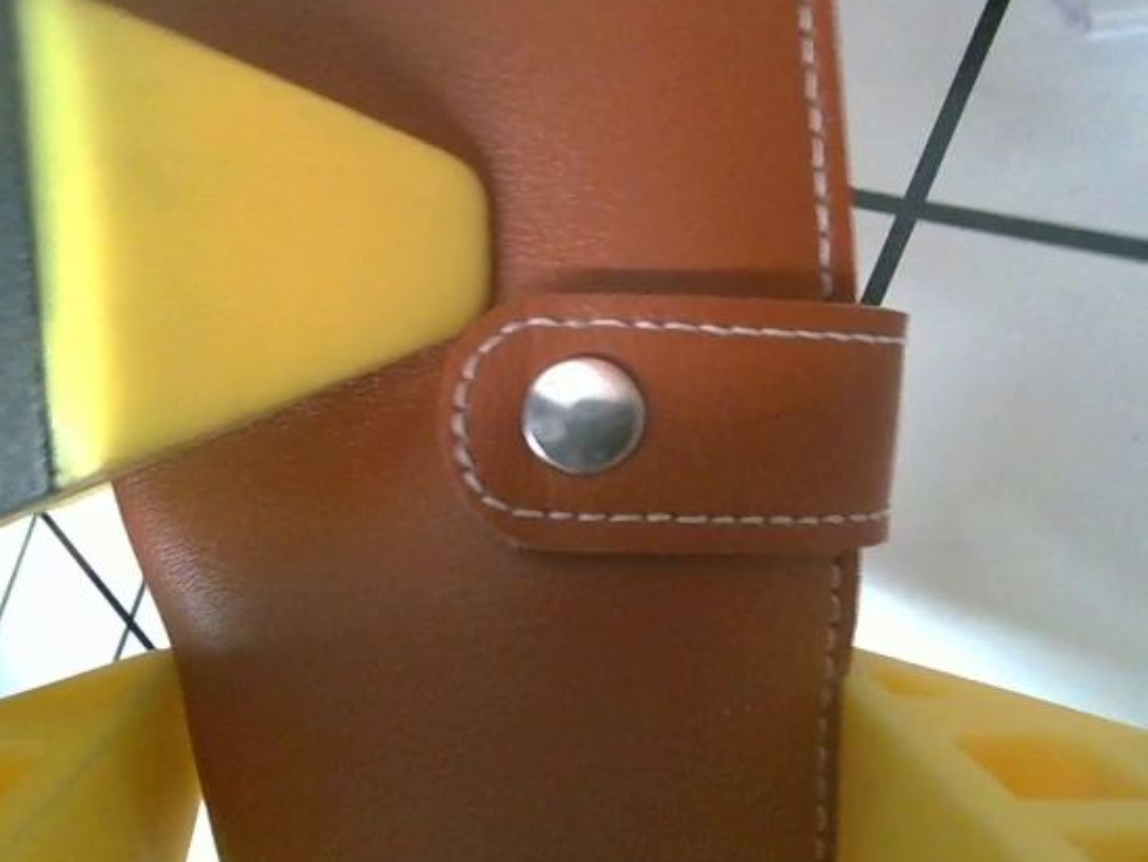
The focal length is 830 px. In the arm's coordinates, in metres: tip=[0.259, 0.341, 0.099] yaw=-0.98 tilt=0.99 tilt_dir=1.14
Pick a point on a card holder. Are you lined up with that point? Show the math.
Card holder: at (603, 128)
Spot straight below the gripper: (496, 692)
Error right in the image: about 0.032 m
Error up in the image: about 0.047 m
Image right, in the arm's axes = (cos(yaw), sin(yaw)) = (cos(-0.98), sin(-0.98)) = (0.557, -0.830)
Image up, in the arm's axes = (-sin(yaw), cos(yaw)) = (0.830, 0.557)
Move = error right * image right + error up * image up = 0.032 * (0.557, -0.830) + 0.047 * (0.830, 0.557) = (0.057, 0.000) m
Goal = tip + move = (0.259, 0.341) + (0.057, 0.000) = (0.316, 0.341) m
Length of the move = sqrt(0.057^2 + 0.000^2) = 0.057 m
Lined up (within 0.02 m)? 0.057 >= 0.02, so no
